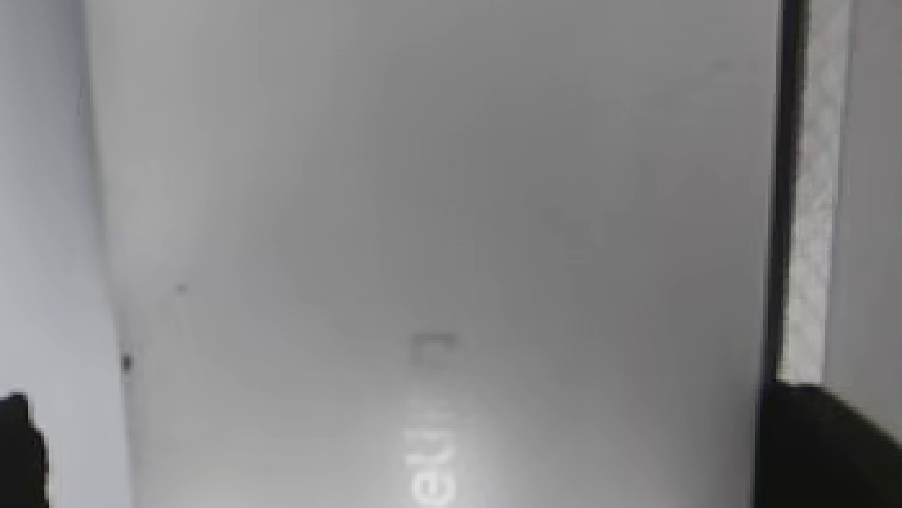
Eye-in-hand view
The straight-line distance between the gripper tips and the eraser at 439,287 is 2.0 cm.
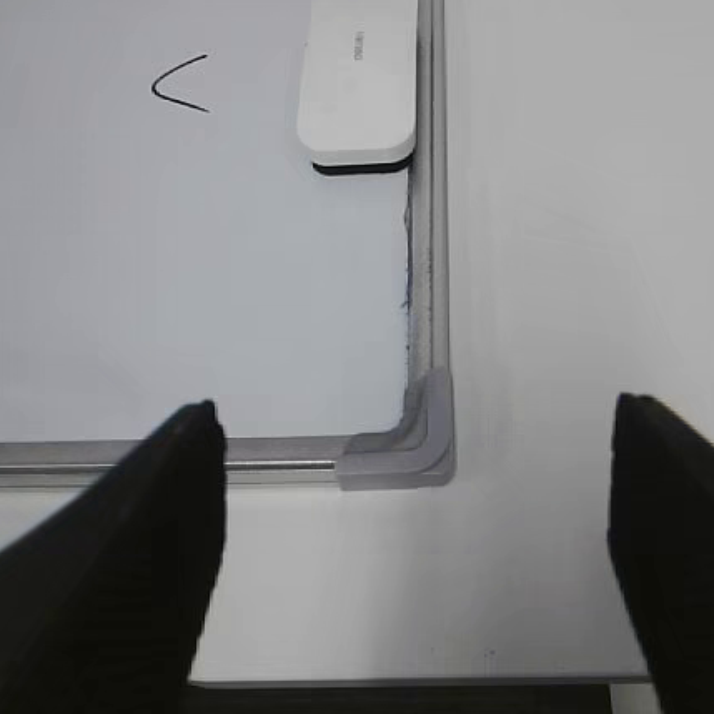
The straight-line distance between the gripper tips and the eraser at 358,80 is 32.9 cm.
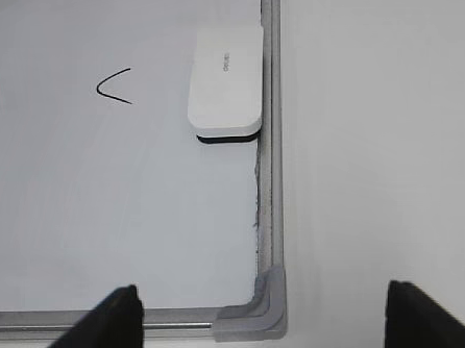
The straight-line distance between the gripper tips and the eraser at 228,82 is 32.9 cm.
